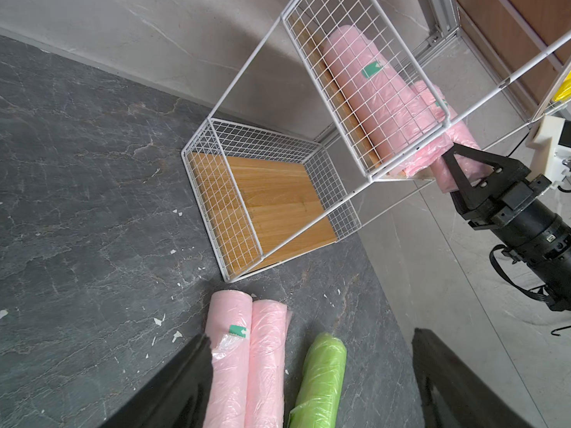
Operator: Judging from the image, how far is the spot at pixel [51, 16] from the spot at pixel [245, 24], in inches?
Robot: 9.7 inches
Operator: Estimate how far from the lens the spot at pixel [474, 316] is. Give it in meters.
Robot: 0.556 meters
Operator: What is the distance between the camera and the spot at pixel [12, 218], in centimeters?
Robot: 25.7 centimeters
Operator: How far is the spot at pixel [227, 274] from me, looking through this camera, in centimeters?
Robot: 36.0 centimeters
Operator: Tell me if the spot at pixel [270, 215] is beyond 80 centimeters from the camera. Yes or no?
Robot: No
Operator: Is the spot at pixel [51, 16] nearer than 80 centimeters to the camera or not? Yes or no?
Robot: Yes
